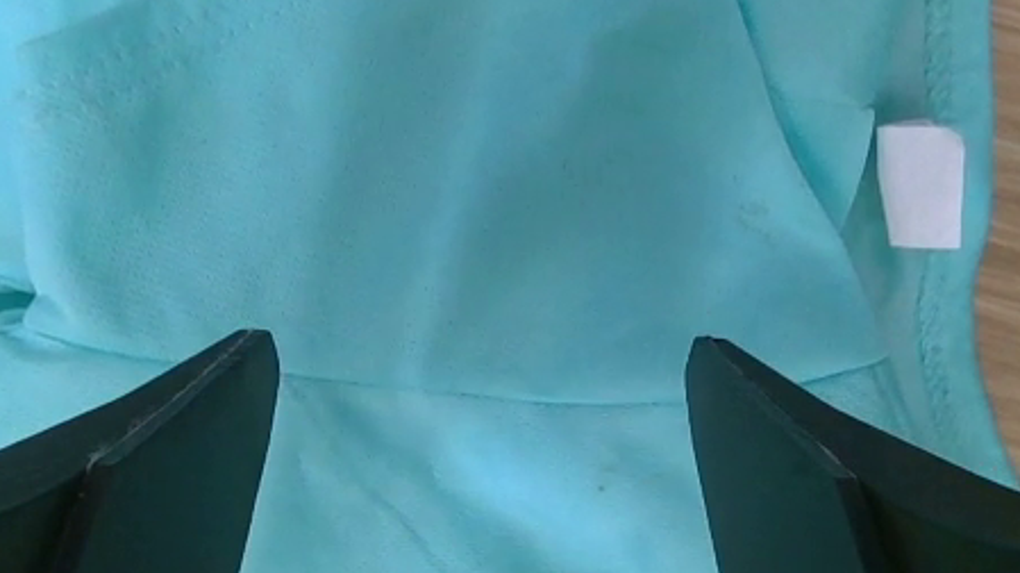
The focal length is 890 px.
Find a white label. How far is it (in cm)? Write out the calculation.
Pixel: (921, 155)
Opposite edges: (921, 123), (921, 248)
Apparent size = 248 − 123 = 125 px
True size ≈ 2.7 cm
Depth = focal length × true size / apparent size = 890 × 2.7 / 125 = 19.2 cm
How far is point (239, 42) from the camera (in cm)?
19.0
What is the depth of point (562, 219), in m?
0.201
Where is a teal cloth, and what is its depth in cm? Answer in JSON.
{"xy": [455, 44], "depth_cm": 19.7}
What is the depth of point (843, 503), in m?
0.084
